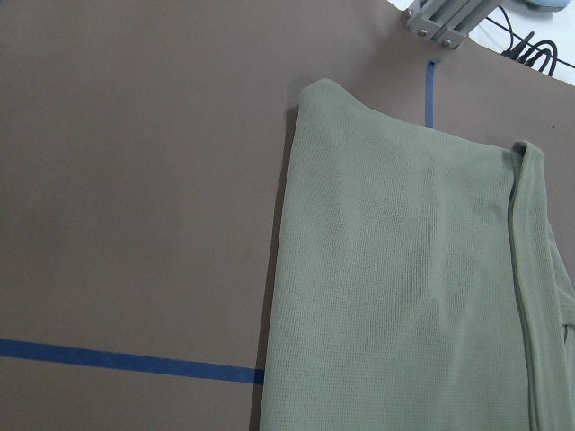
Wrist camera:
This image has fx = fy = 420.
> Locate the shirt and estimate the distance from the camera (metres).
(404, 287), 0.363 meters
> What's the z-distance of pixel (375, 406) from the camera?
0.321 meters
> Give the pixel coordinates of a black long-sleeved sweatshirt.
not visible
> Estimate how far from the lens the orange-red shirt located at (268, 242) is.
no orange-red shirt in this image
